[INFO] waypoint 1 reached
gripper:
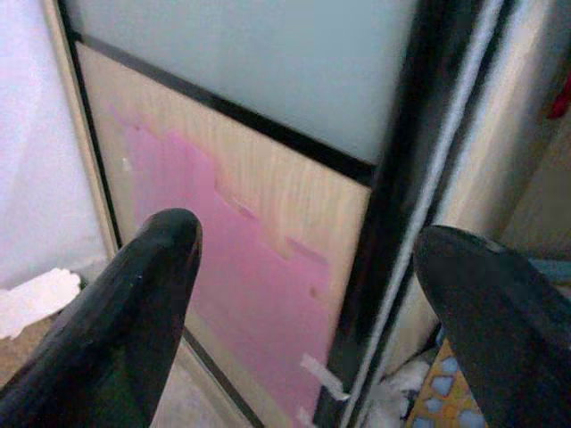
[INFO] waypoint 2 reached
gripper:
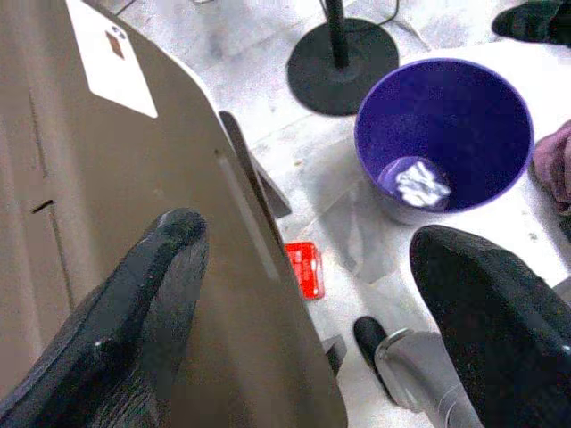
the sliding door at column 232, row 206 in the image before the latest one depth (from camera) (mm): 465
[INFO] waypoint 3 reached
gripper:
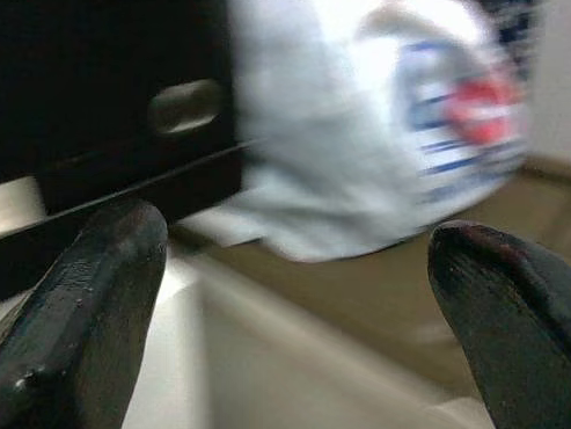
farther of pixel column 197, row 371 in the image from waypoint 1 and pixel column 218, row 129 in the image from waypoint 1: pixel column 197, row 371 in the image from waypoint 1
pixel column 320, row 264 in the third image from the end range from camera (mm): 372
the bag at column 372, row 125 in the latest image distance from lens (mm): 334
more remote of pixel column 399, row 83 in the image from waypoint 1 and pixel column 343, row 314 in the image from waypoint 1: pixel column 343, row 314 in the image from waypoint 1
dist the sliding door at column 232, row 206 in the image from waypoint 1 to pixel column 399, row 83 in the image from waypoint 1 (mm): 275
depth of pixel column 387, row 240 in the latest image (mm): 371
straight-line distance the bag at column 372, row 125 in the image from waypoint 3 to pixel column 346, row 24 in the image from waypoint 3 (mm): 74
